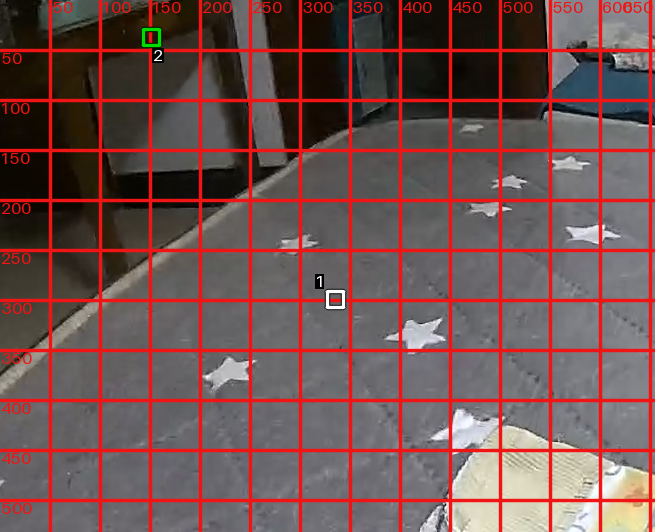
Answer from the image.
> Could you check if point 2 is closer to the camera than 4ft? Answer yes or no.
no
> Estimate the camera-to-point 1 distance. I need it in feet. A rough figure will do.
1ft
